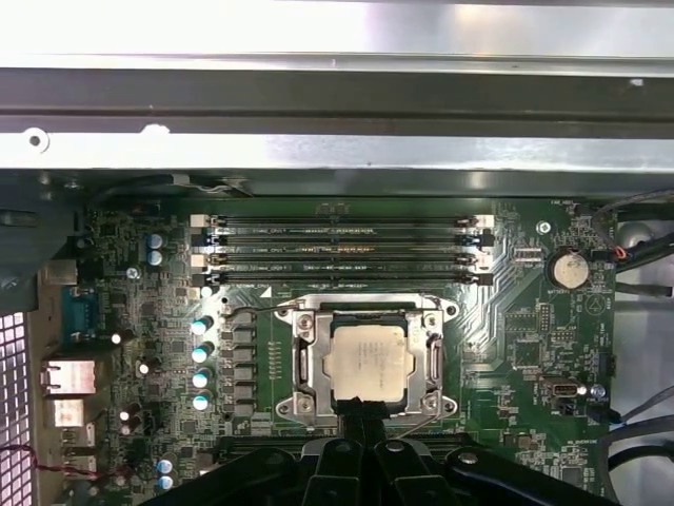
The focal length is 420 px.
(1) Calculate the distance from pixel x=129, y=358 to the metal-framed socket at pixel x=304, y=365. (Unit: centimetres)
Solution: about 10.0 cm
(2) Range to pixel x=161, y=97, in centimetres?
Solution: about 8.1 cm
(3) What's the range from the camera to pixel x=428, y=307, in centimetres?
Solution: about 23.6 cm
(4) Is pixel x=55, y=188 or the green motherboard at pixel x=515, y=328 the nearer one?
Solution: pixel x=55, y=188
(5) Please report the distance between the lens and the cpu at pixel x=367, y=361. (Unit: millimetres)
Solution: about 230 mm
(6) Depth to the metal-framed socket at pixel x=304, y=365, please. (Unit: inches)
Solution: about 9.1 in
